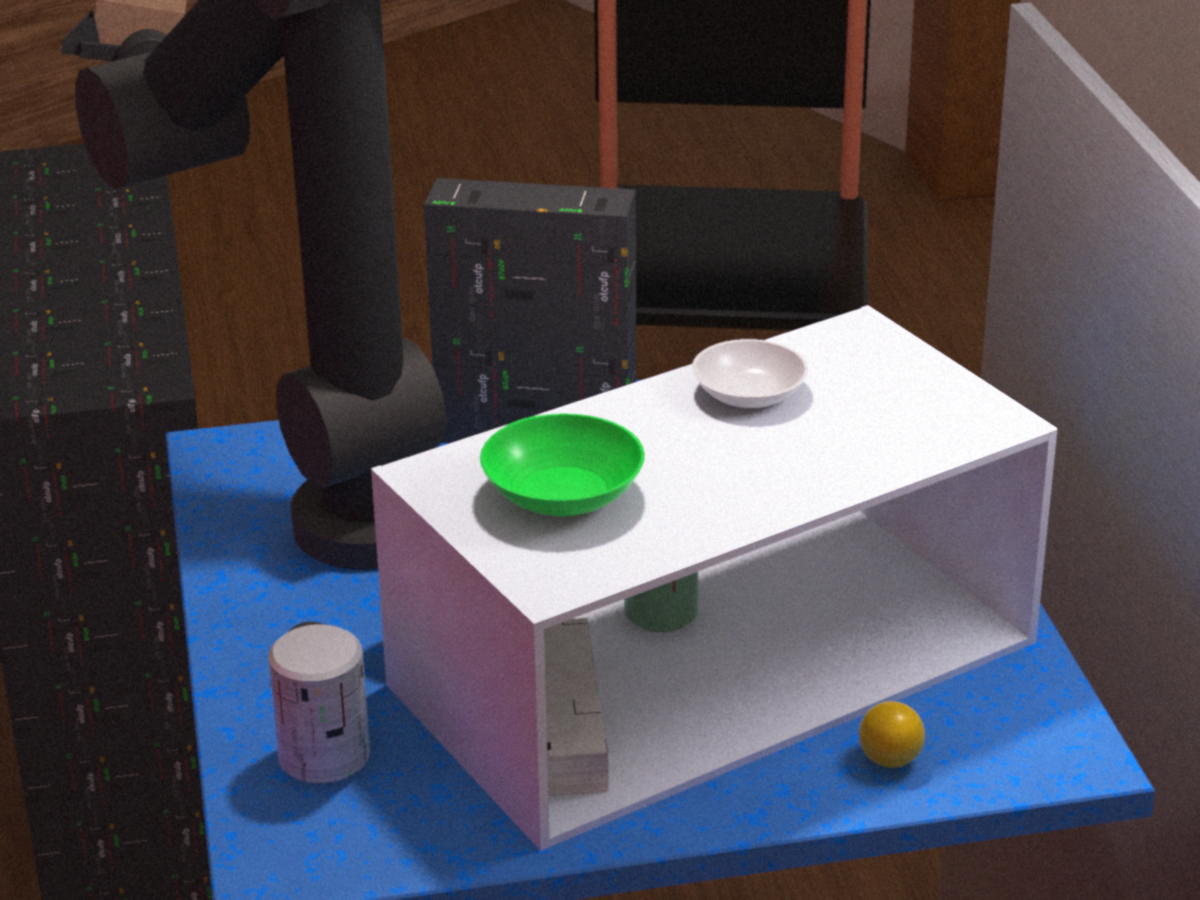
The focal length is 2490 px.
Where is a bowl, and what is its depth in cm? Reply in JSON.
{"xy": [750, 372], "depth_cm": 211.1}
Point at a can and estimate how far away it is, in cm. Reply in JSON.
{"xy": [319, 703], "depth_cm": 195.0}
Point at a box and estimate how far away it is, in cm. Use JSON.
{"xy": [528, 297], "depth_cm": 234.0}
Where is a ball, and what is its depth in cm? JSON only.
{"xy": [891, 734], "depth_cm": 197.5}
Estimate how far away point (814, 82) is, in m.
3.83
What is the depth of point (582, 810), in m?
1.95
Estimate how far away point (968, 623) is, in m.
2.16
